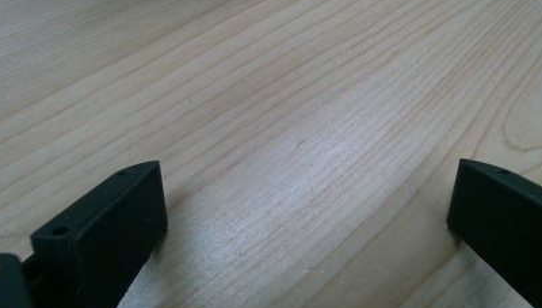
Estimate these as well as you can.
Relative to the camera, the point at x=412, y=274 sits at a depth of 8.4 cm.
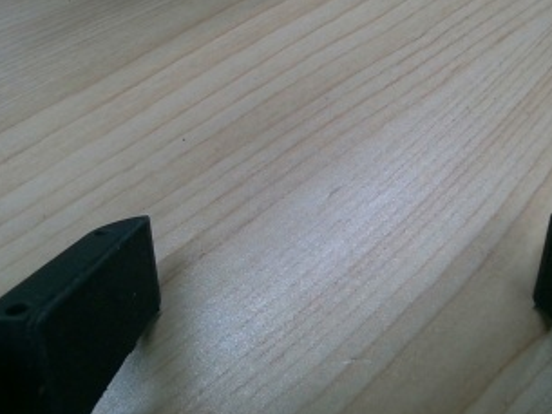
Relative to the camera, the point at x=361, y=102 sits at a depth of 11.6 cm.
